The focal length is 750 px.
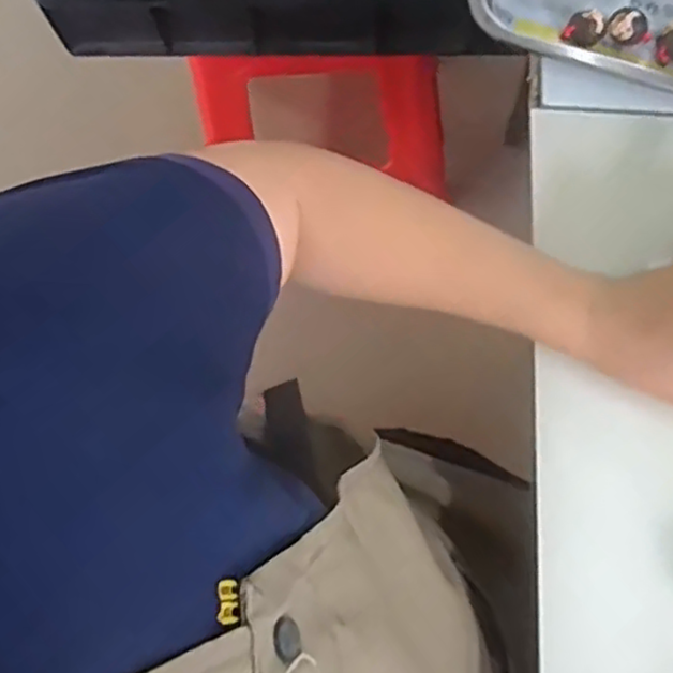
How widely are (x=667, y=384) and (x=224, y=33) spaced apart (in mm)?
628

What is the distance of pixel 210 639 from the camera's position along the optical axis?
0.236 meters

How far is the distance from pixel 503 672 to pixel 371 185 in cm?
29.7

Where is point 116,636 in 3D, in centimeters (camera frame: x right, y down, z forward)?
(-5.4, 7.2, 20.7)

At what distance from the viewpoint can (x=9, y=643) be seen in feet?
0.607

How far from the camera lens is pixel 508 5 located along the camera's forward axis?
1.614 feet

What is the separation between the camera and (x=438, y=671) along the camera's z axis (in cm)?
37.1

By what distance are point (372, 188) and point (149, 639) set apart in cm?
25.3

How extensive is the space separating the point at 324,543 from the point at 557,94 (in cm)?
34.7

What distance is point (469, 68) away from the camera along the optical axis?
49.83 inches

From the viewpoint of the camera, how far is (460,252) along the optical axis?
41.0 centimetres

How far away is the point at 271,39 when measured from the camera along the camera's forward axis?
796 millimetres

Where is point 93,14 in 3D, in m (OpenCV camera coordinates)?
(-0.259, -0.350, 0.772)

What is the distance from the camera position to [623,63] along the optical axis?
478 mm

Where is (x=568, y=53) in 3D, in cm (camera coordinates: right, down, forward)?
(16.0, -19.6, 47.8)

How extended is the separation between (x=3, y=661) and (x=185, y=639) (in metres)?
0.055

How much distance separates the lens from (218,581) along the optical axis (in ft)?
0.817
